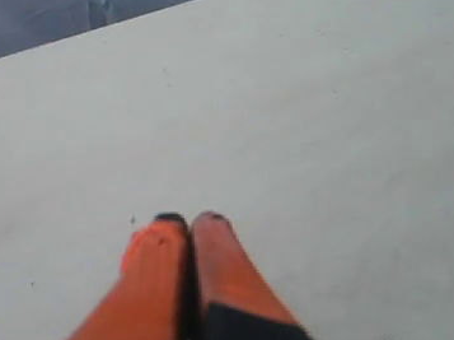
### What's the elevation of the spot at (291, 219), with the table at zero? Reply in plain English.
Its height is 0 millimeters.

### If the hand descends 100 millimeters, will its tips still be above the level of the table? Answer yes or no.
yes

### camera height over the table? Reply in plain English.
The camera is at 411 millimeters.

